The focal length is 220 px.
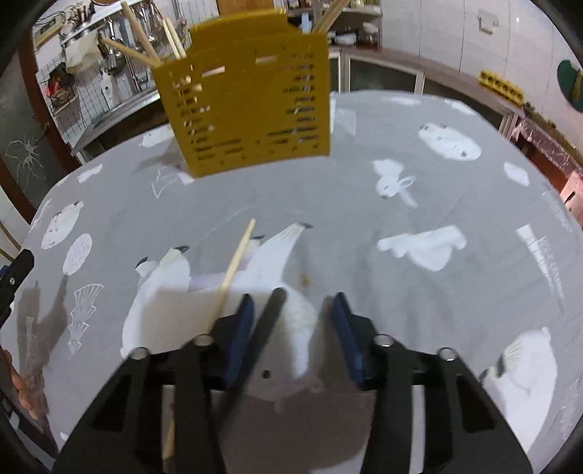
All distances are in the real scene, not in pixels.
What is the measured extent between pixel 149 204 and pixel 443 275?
278 millimetres

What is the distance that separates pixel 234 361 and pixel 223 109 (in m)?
0.193

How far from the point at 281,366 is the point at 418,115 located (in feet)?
1.237

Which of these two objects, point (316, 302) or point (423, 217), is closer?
point (316, 302)

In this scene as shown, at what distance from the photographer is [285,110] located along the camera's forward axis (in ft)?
0.595

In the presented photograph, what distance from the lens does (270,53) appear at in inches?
5.33

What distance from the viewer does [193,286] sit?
0.146 metres

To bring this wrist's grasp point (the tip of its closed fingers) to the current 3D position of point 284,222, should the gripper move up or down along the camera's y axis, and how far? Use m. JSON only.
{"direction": "up", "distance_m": 0.049}

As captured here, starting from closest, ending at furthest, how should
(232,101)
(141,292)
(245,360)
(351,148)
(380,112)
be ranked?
1. (245,360)
2. (141,292)
3. (232,101)
4. (351,148)
5. (380,112)

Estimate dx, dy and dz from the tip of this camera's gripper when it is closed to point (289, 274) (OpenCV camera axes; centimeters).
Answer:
(-0.3, -1.4, 1.6)

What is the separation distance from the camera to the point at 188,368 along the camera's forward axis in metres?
0.061

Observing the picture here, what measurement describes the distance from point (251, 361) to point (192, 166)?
0.637 feet

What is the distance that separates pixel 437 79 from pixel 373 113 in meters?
0.947

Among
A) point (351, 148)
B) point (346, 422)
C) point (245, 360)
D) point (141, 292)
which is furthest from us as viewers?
point (351, 148)

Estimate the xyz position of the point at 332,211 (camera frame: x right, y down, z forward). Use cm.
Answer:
(3.2, -2.2, 17.5)

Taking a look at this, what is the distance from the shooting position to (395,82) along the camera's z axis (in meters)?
0.933

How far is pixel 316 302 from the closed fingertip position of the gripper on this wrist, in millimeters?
14

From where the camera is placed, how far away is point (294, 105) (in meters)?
0.179

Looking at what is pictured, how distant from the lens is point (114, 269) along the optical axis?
0.159 meters

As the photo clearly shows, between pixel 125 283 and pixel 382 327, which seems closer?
pixel 382 327

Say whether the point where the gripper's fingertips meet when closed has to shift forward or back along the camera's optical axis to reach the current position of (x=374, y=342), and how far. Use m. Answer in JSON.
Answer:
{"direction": "back", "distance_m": 0.054}

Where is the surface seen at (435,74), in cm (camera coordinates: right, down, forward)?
(70.0, -80.6, 69.6)

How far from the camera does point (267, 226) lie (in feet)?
0.561

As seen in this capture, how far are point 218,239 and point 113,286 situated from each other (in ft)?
0.364

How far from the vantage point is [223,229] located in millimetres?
174

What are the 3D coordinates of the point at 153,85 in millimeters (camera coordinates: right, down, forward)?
(-798, -880, 873)
